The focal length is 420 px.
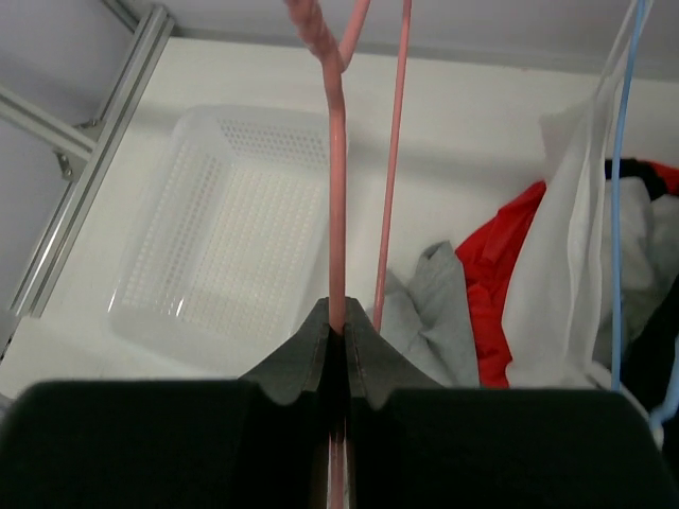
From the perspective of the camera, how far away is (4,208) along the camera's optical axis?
2.205 feet

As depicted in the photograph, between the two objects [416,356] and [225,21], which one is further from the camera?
[225,21]

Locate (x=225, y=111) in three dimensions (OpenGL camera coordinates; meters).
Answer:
(-0.160, 0.205, -0.572)

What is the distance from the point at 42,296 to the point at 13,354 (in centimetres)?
10.9

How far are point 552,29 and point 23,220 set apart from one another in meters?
0.873

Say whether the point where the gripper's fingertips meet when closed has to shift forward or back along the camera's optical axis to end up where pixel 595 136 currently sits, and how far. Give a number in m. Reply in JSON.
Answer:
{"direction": "forward", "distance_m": 0.150}

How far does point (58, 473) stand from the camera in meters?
0.030

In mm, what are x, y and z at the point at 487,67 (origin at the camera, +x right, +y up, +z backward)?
(215, 282, -602)

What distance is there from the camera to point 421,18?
595 mm

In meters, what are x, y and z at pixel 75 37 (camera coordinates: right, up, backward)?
(-0.476, 0.399, -0.736)

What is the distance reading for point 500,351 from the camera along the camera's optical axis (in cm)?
42.7

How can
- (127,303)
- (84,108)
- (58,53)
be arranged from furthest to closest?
1. (84,108)
2. (58,53)
3. (127,303)

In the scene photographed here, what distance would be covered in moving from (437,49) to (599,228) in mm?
464

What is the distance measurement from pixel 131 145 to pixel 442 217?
57.1 cm

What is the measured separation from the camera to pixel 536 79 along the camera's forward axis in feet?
1.892

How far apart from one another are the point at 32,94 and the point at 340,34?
522 mm

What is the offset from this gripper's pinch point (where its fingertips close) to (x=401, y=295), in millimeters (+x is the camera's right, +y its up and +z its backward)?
(73, -24, -341)

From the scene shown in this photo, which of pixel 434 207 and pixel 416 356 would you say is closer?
pixel 416 356

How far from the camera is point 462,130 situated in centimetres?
58.5

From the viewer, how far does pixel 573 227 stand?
29.8 cm

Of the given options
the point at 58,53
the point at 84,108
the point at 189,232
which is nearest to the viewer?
the point at 189,232

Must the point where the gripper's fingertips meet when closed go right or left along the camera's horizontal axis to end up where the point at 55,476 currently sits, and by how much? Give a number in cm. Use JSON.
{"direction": "left", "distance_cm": 1.9}

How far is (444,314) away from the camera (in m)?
0.464

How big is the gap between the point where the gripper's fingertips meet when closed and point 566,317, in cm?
20.2

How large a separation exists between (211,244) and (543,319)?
0.484 meters

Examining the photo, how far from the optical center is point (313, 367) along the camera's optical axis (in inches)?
3.37
